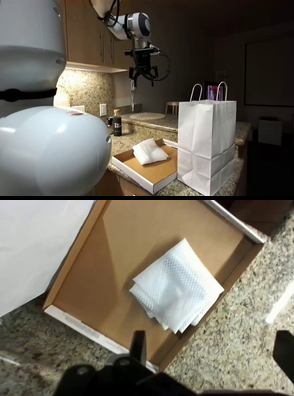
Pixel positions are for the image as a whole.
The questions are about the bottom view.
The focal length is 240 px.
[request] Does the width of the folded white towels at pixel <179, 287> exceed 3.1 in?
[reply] yep
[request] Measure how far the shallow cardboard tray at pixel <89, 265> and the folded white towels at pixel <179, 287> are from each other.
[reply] approx. 8.4 in
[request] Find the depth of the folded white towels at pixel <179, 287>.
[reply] approx. 20.6 in
